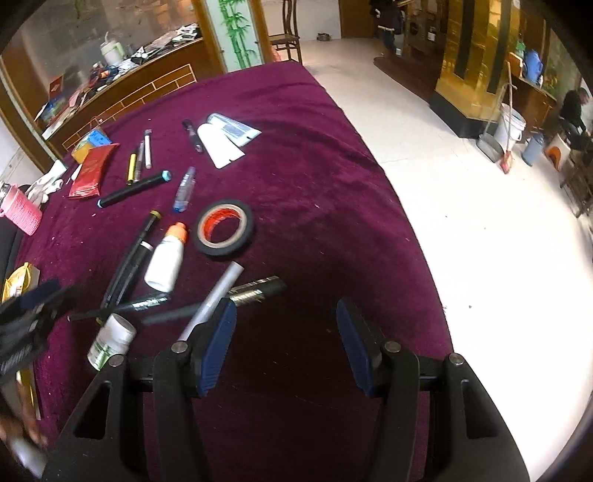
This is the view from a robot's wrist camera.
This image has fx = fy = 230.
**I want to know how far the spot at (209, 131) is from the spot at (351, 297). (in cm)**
29.2 centimeters

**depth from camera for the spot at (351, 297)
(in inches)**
6.5 inches

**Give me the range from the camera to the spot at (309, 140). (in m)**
0.255 meters

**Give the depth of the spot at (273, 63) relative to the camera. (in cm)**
44.8 centimeters

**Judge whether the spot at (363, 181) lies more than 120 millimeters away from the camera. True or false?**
true

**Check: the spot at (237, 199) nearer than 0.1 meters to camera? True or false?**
false

